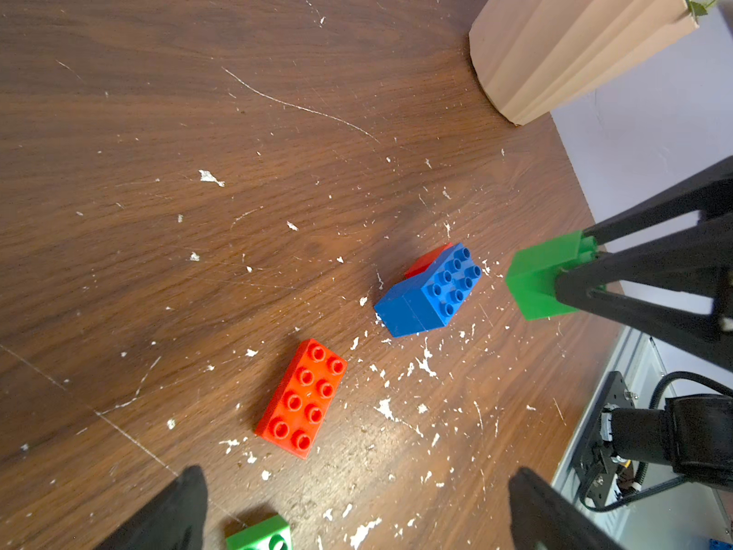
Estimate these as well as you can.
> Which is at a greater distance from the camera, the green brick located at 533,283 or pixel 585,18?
Pixel 585,18 is farther.
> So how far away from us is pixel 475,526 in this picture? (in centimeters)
Depth: 26.5 cm.
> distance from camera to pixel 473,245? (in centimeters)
Pixel 473,245 sits about 35.7 cm away.
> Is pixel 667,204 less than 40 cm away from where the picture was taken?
Yes.
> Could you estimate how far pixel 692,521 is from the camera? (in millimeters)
Estimated at 537 mm.
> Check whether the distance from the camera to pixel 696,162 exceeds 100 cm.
No.
